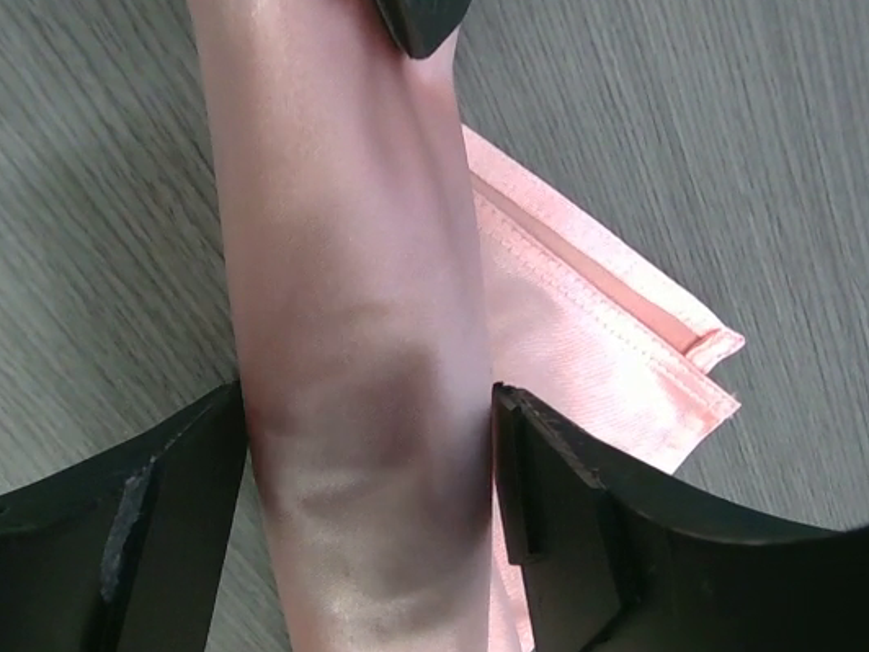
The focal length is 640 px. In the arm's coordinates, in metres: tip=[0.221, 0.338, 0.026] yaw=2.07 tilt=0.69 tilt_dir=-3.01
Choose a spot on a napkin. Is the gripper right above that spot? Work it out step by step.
Napkin: pixel (358, 345)
Where the gripper would land: (366, 405)
Gap right in the picture ≈ -0.010 m
Gap up in the picture ≈ 0.022 m
Picture right, in the arm's axes = (cos(yaw), sin(yaw)) = (cos(2.07), sin(2.07)) = (-0.479, 0.878)
Picture up, in the arm's axes = (-sin(yaw), cos(yaw)) = (-0.878, -0.479)
Move = gap right × picture right + gap up × picture up = -0.010 × (-0.479, 0.878) + 0.022 × (-0.878, -0.479) = (-0.015, -0.019) m
Goal = tip + move = (0.221, 0.338) + (-0.015, -0.019) = (0.206, 0.319) m
Distance to move = √((-0.015)² + (-0.019)²) = 0.024 m
Lined up (within 0.02 m)? 0.024 ≥ 0.02, so no
